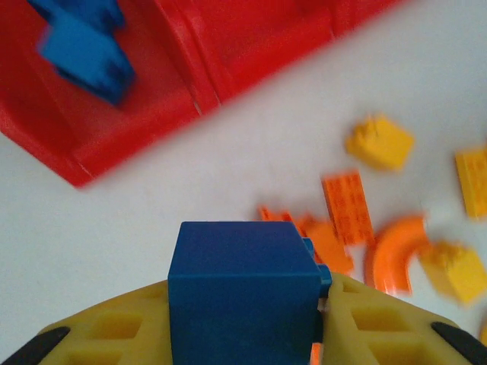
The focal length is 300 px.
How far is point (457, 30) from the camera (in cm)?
28.1
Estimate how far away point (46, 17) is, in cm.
22.4
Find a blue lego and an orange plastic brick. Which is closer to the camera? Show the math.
Blue lego: pixel (244, 279), depth ≈ 7.4 cm
Orange plastic brick: pixel (344, 190), depth ≈ 25.5 cm
Depths: 7.4 < 25.5
Closer: blue lego
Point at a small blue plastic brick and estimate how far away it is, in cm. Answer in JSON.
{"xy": [85, 55], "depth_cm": 19.0}
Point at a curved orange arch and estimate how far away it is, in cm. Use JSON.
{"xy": [403, 239], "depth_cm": 25.7}
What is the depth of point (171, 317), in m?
0.072
